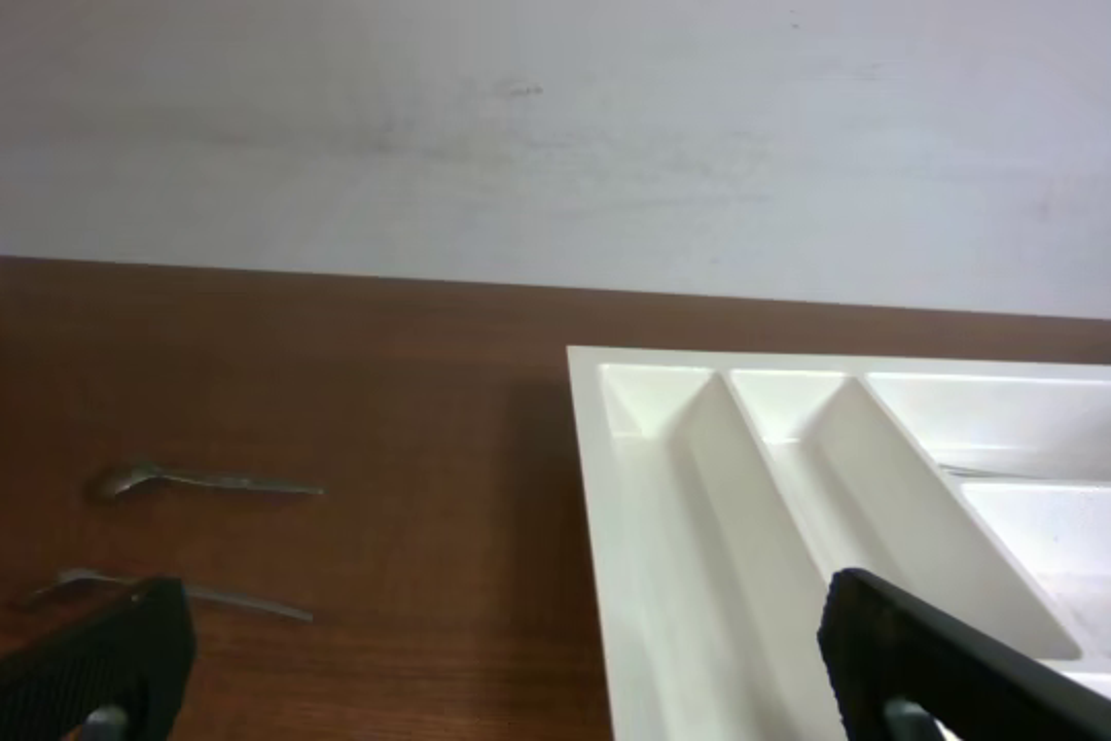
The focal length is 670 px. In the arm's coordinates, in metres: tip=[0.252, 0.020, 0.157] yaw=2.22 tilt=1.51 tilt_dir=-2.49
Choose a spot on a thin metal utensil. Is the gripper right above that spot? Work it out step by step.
Thin metal utensil: at (79, 575)
Going straight down, the gripper lands: below the picture
Error right in the picture: about -0.197 m
Error up in the picture: about 0.156 m
Picture right, in the arm's axes = (cos(yaw), sin(yaw)) = (cos(2.22), sin(2.22)) = (-0.605, 0.797)
Picture up, in the arm's axes = (-sin(yaw), cos(yaw)) = (-0.797, -0.605)
Move = error right * picture right + error up * picture up = -0.197 * (-0.605, 0.797) + 0.156 * (-0.797, -0.605) = (-0.005, -0.251) m
New position = tip + move = (0.252, 0.020) + (-0.005, -0.251) = (0.247, -0.231) m
Length of the move = sqrt((-0.005)^2 + (-0.251)^2) = 0.251 m
Lined up (within 0.02 m)? 0.251 >= 0.02, so no
